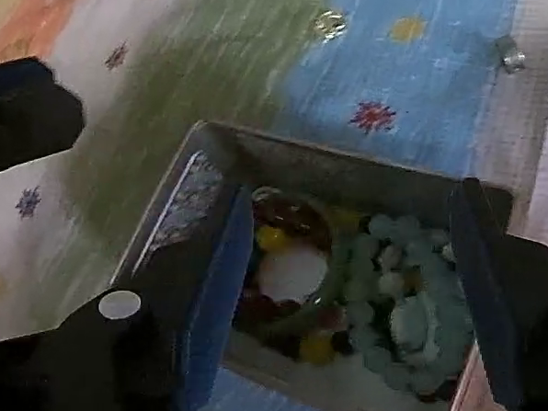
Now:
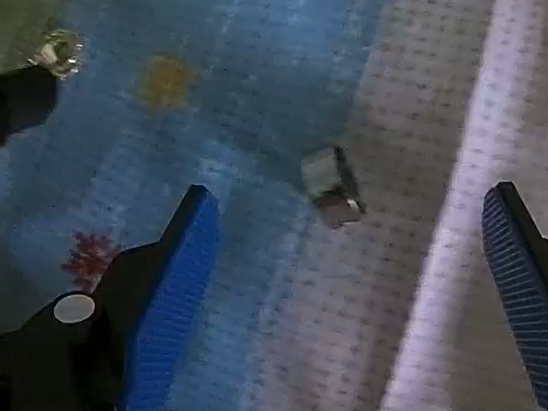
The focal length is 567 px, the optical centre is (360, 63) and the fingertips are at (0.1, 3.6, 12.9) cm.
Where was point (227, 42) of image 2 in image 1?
[441, 9]
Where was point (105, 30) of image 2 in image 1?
[361, 11]
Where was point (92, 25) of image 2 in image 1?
[352, 8]
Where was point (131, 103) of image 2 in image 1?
[386, 43]
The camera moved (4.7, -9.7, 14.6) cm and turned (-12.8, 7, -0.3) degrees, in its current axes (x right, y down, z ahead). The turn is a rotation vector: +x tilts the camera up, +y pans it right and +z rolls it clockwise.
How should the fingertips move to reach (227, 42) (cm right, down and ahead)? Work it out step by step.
Same point in image 1: (441, 9)
Lens distortion: small
With the camera's turn undone = (441, 9) rotated by (12.8, -7, 0.3) degrees = (374, -122)
Shift in y = -122 - 42 = -164 px
Pixels from centre = -122 - 63 = -185 px
Depth = (focal length · move down - pixels from centre · move ahead) / shift = (567 · (-9.7) - (-185) · 14.6) / (-164) = (-5499.9 - (-2701)) / (-164) = -2798.9 / (-164) = 17.1 cm
Right of the camera = (x - centre x) · depth / focal length = (227 - 360) · 17.1 / 567 = -4.0 cm
Down from the camera = (y - centre y) · depth / focal length = (42 - 63) · 17.1 / 567 = -0.6 cm
Offset = (right, down, depth) - fingertips = (-4.0, -0.6, 17.1) - (0.1, 3.6, 12.9) = (-4.1, -4.2, 4.2) cm
If I closed now, would that point be between the fingertips? no
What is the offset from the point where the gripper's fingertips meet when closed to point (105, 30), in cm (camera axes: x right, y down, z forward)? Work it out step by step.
Same point in image 1: (361, 11)
Lens distortion: too large to triangulate
Depth ≈ 17.4 cm
Right of the camera ≈ -8.4 cm
Down from the camera ≈ -1.1 cm
Offset = (right, down, depth) - fingertips = (-8.4, -1.1, 17.4) - (0.1, 3.6, 12.9) = (-8.5, -4.7, 4.5) cm
If I closed now, would that point be between the fingertips? no
